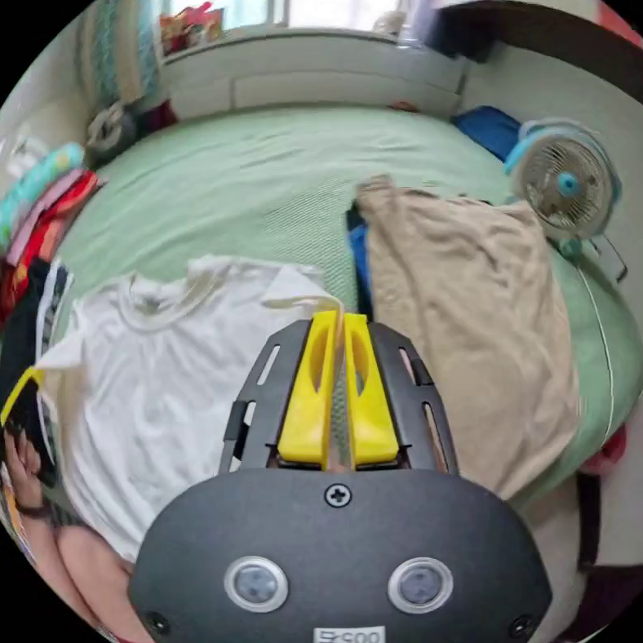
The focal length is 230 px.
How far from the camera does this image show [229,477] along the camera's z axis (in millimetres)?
49

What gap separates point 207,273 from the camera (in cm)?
29.5

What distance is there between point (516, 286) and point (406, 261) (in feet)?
0.48

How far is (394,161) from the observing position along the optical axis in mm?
497

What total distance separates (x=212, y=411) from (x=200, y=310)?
0.13 meters

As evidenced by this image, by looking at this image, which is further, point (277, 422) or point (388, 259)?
point (388, 259)

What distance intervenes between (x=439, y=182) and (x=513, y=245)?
333 mm

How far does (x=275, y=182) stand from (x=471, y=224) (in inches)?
15.27

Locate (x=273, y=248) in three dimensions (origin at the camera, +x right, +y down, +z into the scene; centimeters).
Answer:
(-7.4, -11.0, 33.4)

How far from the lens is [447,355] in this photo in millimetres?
161

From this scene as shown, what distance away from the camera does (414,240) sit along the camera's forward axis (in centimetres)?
20.3

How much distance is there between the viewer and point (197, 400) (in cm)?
23.7

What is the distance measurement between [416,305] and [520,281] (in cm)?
15.7

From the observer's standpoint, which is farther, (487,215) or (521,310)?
(487,215)

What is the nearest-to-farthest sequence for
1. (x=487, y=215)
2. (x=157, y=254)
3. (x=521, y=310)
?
(x=521, y=310), (x=487, y=215), (x=157, y=254)

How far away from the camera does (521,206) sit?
0.23 m

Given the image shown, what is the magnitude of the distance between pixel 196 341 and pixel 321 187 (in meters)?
0.36

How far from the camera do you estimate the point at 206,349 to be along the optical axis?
0.865 feet

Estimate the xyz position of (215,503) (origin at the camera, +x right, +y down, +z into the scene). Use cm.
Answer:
(-2.7, 4.4, 4.3)

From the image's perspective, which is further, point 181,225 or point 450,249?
point 181,225

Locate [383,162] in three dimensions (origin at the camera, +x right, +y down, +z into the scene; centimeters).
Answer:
(14.7, -40.6, 48.7)

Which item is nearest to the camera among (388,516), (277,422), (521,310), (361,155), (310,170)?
(388,516)

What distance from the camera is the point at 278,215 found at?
14.58 inches
